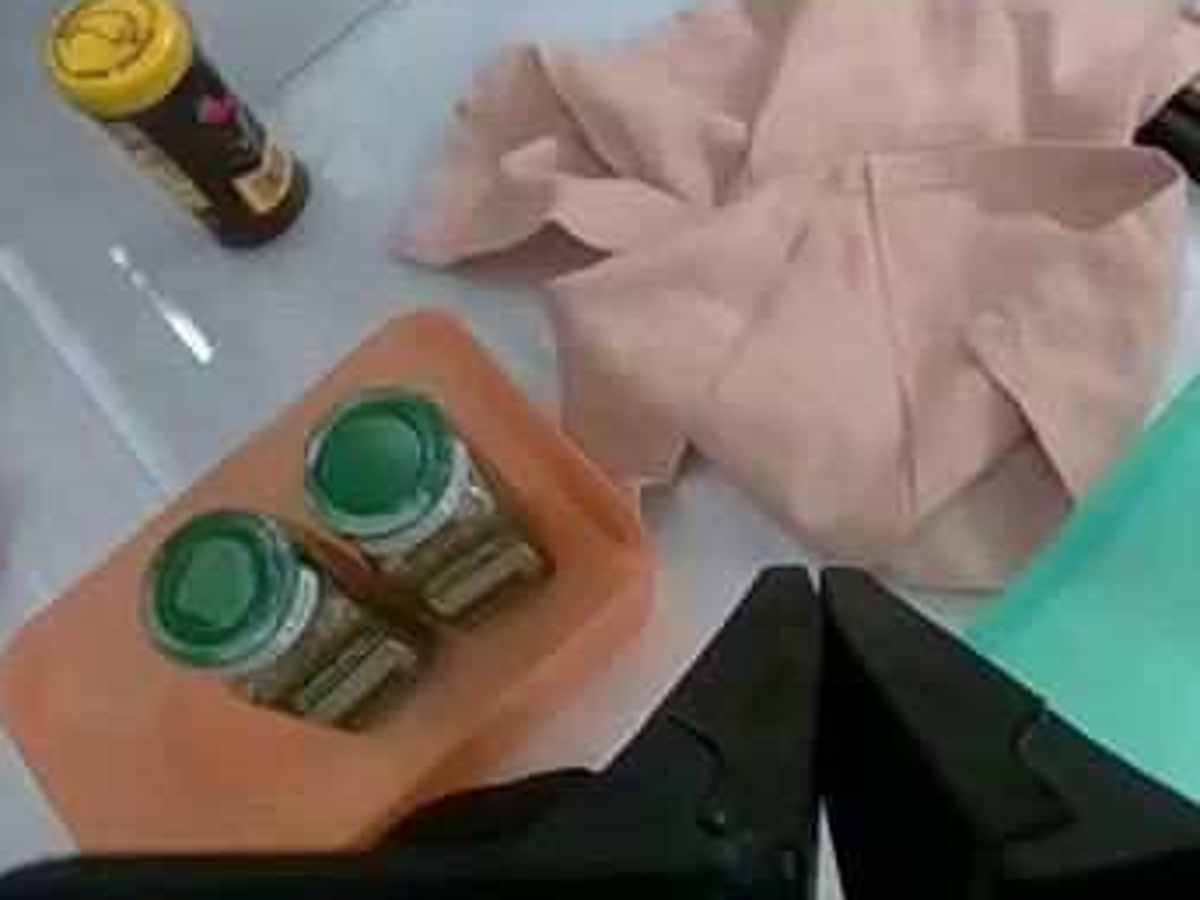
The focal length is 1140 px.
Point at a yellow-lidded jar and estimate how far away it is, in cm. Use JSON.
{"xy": [131, 71], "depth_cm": 38.7}
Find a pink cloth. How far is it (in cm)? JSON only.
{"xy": [872, 316], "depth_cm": 41.1}
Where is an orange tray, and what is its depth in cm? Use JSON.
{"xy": [173, 768], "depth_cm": 37.1}
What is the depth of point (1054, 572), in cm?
35.8
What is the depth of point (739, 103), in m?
0.459
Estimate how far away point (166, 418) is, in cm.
45.7
